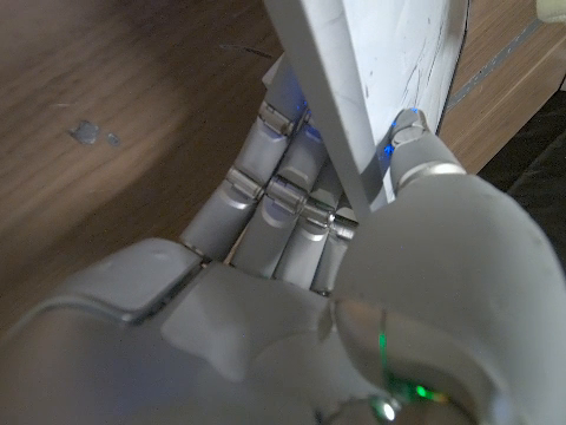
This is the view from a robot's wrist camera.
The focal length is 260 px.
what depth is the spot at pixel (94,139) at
About 17.0 cm
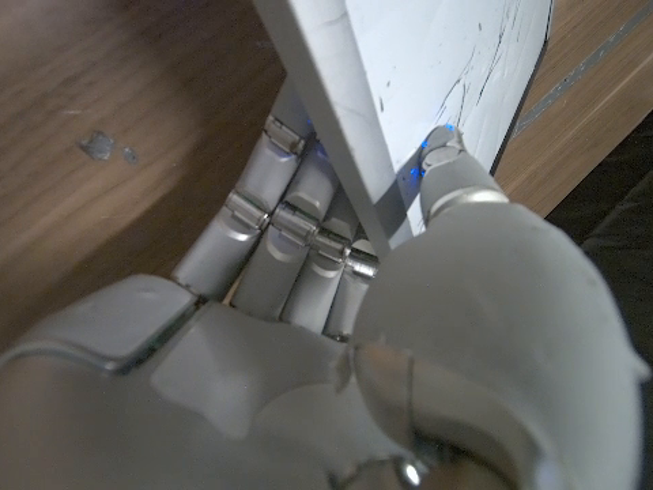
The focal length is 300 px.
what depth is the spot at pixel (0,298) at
About 15.1 cm
